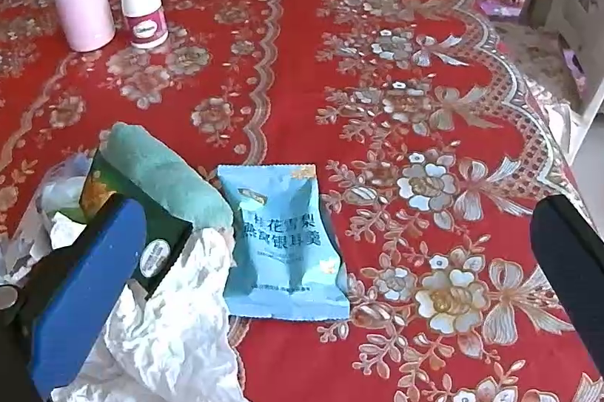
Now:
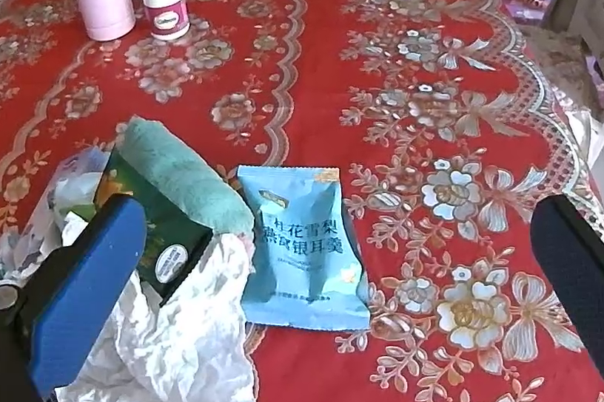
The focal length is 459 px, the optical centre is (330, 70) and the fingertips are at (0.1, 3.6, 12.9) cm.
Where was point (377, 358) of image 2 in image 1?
[359, 346]
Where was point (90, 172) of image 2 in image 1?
[75, 177]
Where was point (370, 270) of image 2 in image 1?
[349, 261]
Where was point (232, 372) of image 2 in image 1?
[217, 360]
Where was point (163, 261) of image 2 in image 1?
[147, 256]
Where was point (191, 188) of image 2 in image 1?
[173, 187]
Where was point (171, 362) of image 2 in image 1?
[158, 353]
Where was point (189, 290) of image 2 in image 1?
[172, 283]
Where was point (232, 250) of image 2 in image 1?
[212, 244]
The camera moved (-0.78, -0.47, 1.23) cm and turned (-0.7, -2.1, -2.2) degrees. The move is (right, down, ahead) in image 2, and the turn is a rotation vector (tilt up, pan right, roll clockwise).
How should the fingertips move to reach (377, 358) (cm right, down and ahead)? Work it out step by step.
In image 1: (359, 346)
Lens distortion: too large to triangulate
Depth by eye ~ 23.8 cm
Right of the camera ~ 2.9 cm
Down from the camera ~ 17.6 cm
Offset = (right, down, depth) - fingertips = (2.9, 17.6, 23.8) - (0.1, 3.6, 12.9) = (2.8, 14.0, 10.9) cm
Between the fingers? no
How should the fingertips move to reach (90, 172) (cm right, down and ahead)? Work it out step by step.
In image 1: (75, 177)
Lens distortion: too large to triangulate
Depth by eye ~ 28.3 cm
Right of the camera ~ -16.7 cm
Down from the camera ~ 7.1 cm
Offset = (right, down, depth) - fingertips = (-16.7, 7.1, 28.3) - (0.1, 3.6, 12.9) = (-16.8, 3.5, 15.4) cm
Between the fingers? no
